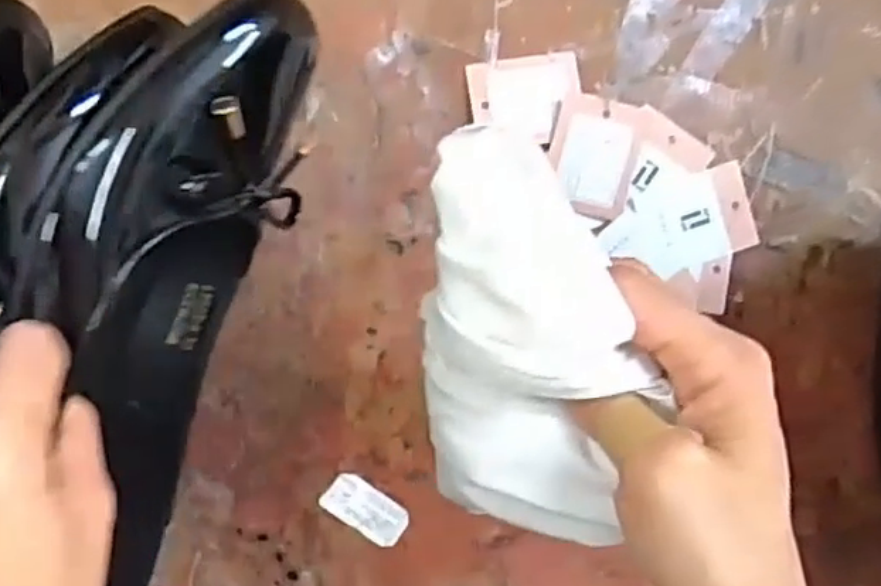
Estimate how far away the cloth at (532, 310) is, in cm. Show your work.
Edge pixels: (530, 137), (530, 530)
True span ~ 12.3 cm
Span in pixels = 530 - 137 = 393 px
Focal length ~ 860 px
Depth = focal length * true span / span in pixels = 860 * 12.3 / 393 = 26.9 cm
